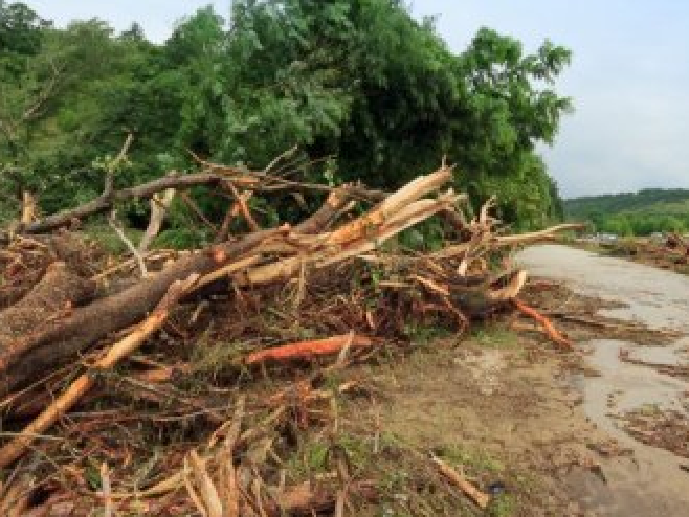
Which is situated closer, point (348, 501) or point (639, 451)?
point (348, 501)

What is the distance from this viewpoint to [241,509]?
253cm

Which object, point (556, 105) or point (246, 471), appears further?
point (556, 105)

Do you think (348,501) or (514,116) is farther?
(514,116)

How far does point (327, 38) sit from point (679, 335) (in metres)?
5.76

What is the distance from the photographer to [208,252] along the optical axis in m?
4.50

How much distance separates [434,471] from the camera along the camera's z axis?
2949mm

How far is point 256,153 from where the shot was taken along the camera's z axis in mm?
7588

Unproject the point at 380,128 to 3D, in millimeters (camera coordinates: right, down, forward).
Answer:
(529, -1832, 8326)

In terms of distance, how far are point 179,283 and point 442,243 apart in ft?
14.7

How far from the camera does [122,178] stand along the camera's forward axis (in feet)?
36.5

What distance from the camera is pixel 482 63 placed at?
8195 millimetres

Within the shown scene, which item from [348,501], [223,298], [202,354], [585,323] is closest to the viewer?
[348,501]

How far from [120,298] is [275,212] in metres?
3.38

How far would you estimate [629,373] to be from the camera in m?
4.65

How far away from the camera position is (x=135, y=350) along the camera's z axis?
390cm

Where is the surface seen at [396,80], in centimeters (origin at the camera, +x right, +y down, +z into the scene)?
(73, -240, 792)

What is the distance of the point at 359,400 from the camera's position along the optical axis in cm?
398

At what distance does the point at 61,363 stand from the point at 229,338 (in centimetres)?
110

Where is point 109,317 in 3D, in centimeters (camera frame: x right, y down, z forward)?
(-137, 35, 381)

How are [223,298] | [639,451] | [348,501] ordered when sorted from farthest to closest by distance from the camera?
[223,298] → [639,451] → [348,501]

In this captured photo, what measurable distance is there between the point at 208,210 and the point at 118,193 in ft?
9.99

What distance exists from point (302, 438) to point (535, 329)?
3498 millimetres
